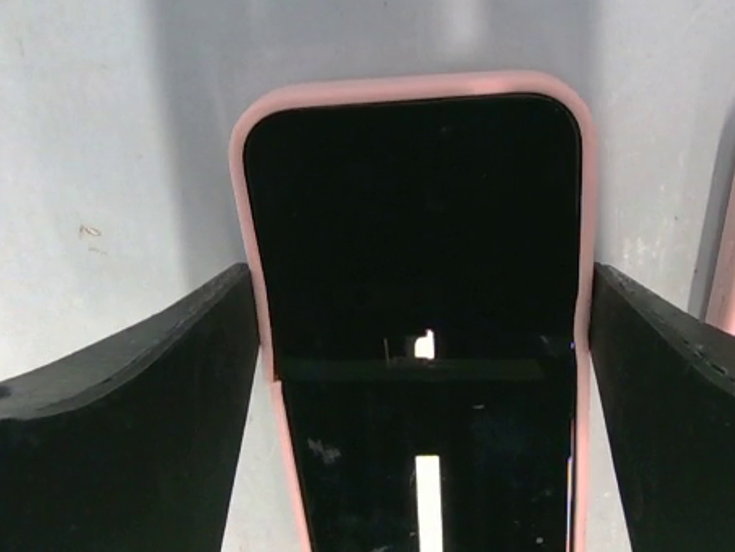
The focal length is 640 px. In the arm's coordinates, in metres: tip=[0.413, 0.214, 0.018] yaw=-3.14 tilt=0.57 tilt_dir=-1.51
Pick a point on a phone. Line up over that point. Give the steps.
Phone: at (417, 210)
Going straight down, the gripper lands at: (424, 278)
Offset right in the image: about -0.001 m
Offset up in the image: about 0.019 m
Image right, in the arm's axes = (cos(yaw), sin(yaw)) = (cos(-3.14), sin(-3.14)) = (-1.000, -0.002)
Image up, in the arm's axes = (-sin(yaw), cos(yaw)) = (0.002, -1.000)
Move = offset right * image right + offset up * image up = -0.001 * (-1.000, -0.002) + 0.019 * (0.002, -1.000) = (0.001, -0.019) m
Target = tip + move = (0.413, 0.214) + (0.001, -0.019) = (0.414, 0.195) m
Distance to move = sqrt(0.001^2 + (-0.019)^2) = 0.019 m
Lined up before the move (within 0.02 m)? 0.019 < 0.02, so yes
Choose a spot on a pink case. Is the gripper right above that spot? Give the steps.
Pink case: at (485, 83)
Going straight down, the gripper lands at: (424, 278)
Offset right in the image: about 0.013 m
Offset up in the image: about 0.045 m
Image right, in the arm's axes = (cos(yaw), sin(yaw)) = (cos(-3.14), sin(-3.14)) = (-1.000, -0.002)
Image up, in the arm's axes = (-sin(yaw), cos(yaw)) = (0.002, -1.000)
Move = offset right * image right + offset up * image up = 0.013 * (-1.000, -0.002) + 0.045 * (0.002, -1.000) = (-0.013, -0.045) m
Target = tip + move = (0.413, 0.214) + (-0.013, -0.045) = (0.400, 0.169) m
Distance to move = sqrt((-0.013)^2 + (-0.045)^2) = 0.047 m
Lined up (within 0.02 m)? 0.047 >= 0.02, so no
